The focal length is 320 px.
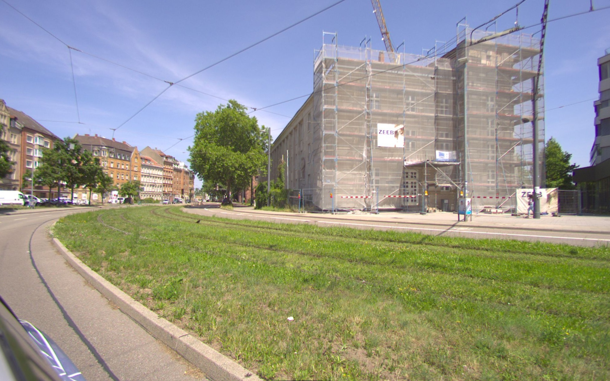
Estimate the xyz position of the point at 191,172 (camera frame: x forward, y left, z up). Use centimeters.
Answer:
(5126, 1757, 269)

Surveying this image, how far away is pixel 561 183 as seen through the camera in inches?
2413

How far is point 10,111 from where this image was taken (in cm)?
7108

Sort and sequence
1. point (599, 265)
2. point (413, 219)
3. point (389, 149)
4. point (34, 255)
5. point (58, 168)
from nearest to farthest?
point (599, 265) → point (34, 255) → point (413, 219) → point (389, 149) → point (58, 168)

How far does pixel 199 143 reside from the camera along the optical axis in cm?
4879

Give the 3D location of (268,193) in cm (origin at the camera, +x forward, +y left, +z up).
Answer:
(3456, 347, -46)

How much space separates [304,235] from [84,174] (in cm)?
5704

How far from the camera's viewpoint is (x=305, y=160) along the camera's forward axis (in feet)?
125

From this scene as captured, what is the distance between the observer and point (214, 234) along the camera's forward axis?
1217 centimetres

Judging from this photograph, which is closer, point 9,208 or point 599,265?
point 599,265

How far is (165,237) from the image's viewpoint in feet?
37.2

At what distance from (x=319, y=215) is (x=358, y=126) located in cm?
871

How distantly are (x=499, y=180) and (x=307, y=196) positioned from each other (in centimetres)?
1921

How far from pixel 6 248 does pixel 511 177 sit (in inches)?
1368

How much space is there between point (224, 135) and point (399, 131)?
31043 millimetres

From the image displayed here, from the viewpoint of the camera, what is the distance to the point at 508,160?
2950 centimetres

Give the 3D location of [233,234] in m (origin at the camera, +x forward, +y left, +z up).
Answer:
(12.00, 2.55, -1.66)

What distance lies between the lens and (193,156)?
4815cm

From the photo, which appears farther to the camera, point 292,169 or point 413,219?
point 292,169

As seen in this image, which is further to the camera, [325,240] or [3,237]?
[3,237]

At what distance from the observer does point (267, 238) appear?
10.4m

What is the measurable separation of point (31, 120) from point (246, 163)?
65053mm

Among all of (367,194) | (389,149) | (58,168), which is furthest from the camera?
(58,168)
